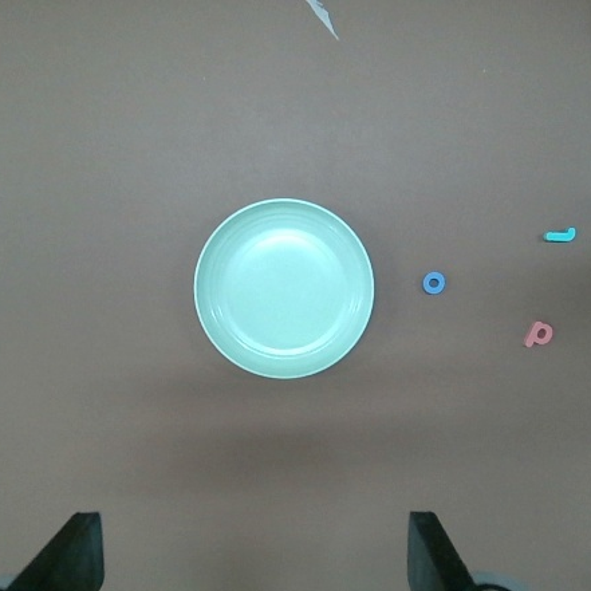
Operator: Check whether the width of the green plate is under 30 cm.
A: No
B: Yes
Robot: B
